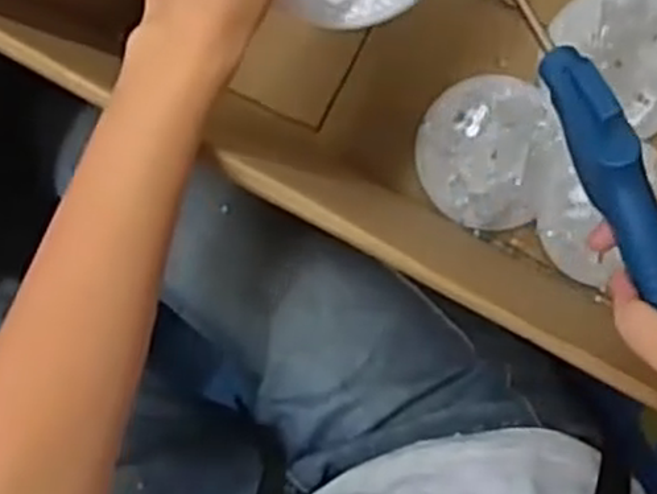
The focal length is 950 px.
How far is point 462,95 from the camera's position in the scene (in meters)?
0.801

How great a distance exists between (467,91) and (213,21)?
40.0 centimetres

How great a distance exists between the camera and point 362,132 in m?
0.830

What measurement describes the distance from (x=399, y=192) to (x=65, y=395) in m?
0.479

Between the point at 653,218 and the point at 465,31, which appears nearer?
the point at 653,218

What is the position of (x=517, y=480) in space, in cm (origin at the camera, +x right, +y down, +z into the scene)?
(10.8, 13.4, 53.7)

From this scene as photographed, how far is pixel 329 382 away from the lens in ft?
1.995

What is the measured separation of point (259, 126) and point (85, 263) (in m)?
0.398

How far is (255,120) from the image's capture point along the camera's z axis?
2.640ft

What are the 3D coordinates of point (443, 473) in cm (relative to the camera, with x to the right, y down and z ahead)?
(6.8, 13.3, 55.7)

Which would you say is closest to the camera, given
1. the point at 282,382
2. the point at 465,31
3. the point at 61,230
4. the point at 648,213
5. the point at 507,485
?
the point at 648,213

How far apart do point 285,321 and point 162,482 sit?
0.439 feet

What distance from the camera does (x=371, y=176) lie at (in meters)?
0.834

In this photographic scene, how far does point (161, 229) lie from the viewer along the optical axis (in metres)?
0.440

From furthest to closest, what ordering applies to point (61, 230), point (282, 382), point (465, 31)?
point (465, 31), point (282, 382), point (61, 230)

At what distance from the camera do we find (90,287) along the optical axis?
42.0 cm

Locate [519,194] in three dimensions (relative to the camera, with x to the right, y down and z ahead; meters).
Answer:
(0.164, -0.045, 0.806)

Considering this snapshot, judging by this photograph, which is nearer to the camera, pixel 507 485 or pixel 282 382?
pixel 507 485

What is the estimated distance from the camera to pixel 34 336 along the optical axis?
16.31 inches

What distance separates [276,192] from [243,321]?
0.165 meters

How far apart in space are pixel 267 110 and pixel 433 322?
0.292 metres

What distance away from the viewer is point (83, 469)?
40.4 cm

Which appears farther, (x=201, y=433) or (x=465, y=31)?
(x=465, y=31)
